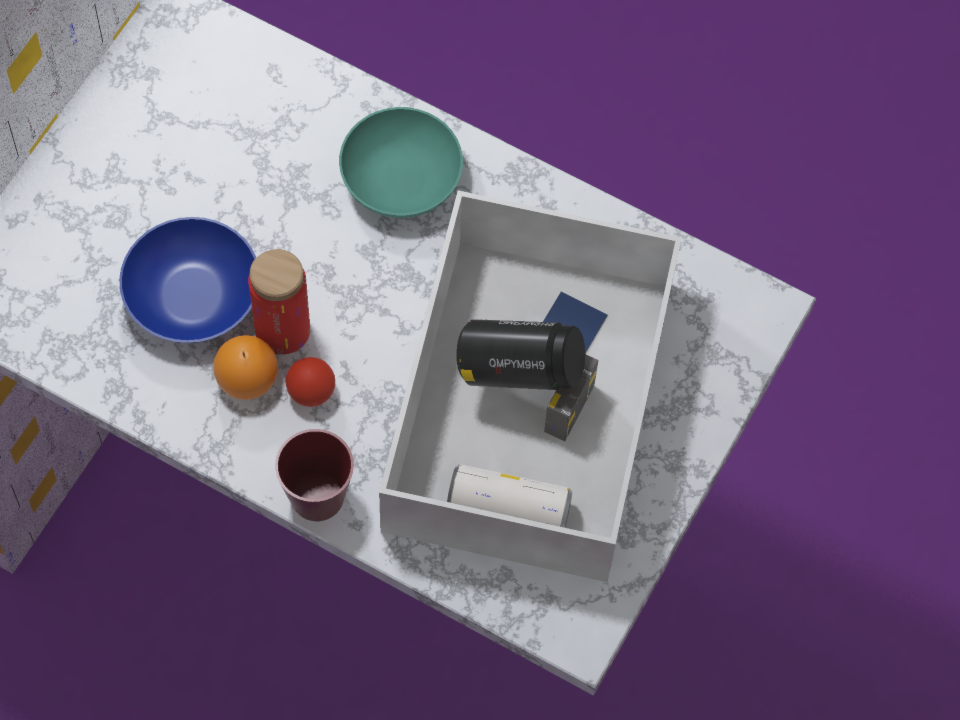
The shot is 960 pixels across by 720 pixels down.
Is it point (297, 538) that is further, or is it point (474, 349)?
point (297, 538)

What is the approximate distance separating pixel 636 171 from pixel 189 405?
51.40 inches

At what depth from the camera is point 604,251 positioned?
290.6 centimetres

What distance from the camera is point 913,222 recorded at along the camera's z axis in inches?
156.13

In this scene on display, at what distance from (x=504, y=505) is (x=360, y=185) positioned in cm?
45.5

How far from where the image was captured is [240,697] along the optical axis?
11.861 feet

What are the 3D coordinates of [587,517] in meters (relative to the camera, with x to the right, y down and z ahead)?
(0.121, 0.177, 2.828)

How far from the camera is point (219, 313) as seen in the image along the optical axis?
2921mm

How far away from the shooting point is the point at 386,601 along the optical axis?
3681 mm

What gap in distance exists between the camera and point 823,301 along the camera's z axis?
12.807 feet

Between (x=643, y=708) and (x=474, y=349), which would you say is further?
(x=643, y=708)

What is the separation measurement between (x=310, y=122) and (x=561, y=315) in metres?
0.40

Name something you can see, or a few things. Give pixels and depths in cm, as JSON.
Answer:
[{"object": "cup", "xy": [315, 472], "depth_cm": 284.1}, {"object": "can", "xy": [510, 495], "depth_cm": 278.0}]

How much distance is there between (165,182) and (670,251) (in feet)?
2.01

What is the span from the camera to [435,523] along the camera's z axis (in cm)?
275.5

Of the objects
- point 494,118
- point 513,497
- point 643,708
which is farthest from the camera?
point 494,118

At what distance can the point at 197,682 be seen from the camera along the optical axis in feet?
11.89

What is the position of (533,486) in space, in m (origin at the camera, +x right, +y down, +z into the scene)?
(0.059, 0.140, 2.788)
